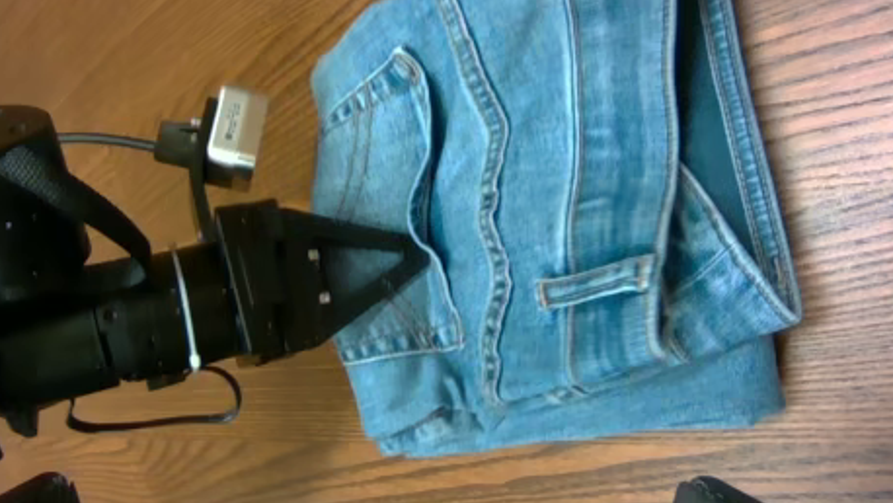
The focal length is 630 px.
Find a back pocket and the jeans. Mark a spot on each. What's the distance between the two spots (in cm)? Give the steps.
Back pocket: at (373, 160), depth ≈ 32.8 cm
Jeans: at (543, 137), depth ≈ 25.9 cm
Gap in the image plane ≈ 7.0 cm
Depth gap = 32.8 − 25.9 = 6.9 cm
Straight-line distance = √(gap in the image plane² + depth gap²) = √(7.0² + 6.9²) = 9.8 cm
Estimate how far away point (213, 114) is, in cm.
30.2
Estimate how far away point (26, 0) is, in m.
0.762
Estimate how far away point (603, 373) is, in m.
0.254
